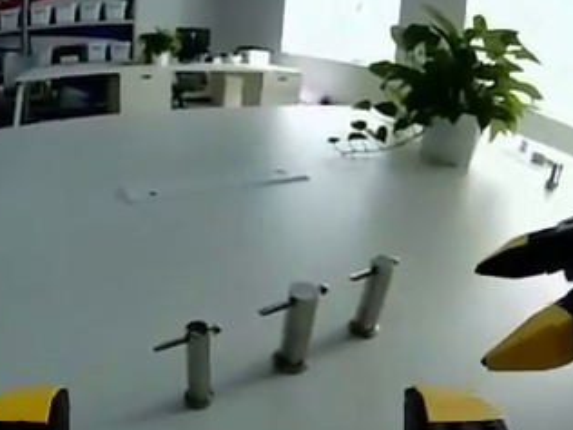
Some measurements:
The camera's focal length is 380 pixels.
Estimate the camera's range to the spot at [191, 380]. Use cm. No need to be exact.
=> 20cm
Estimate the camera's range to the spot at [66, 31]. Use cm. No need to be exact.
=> 413cm
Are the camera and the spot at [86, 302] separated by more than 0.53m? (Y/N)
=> N
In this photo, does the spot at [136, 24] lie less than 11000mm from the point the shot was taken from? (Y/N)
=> Y
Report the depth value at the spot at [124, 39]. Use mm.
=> 4616mm
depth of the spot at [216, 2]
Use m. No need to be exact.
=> 5.16m
